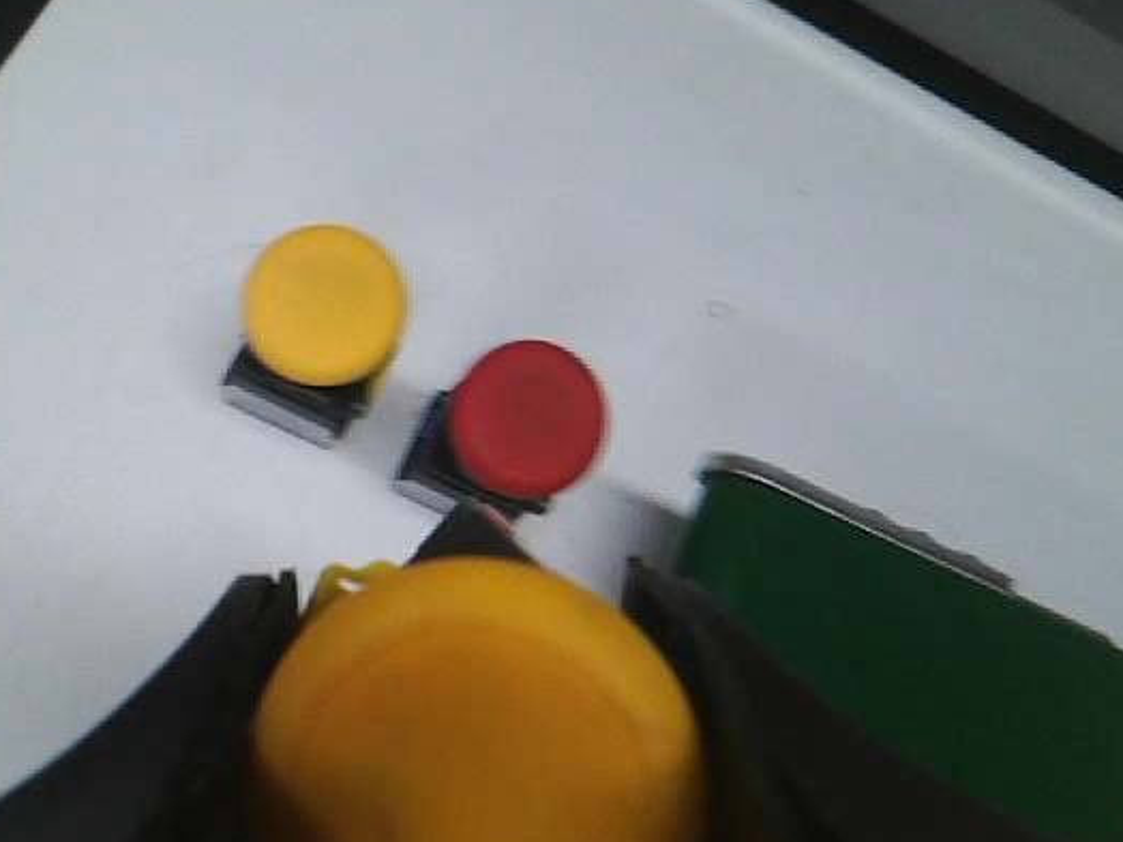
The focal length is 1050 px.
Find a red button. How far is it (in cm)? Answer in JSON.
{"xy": [528, 410], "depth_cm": 24.5}
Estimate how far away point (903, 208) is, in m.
0.369
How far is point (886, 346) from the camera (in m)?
0.354
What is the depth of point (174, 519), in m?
0.291
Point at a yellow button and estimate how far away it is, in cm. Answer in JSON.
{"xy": [322, 292], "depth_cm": 24.0}
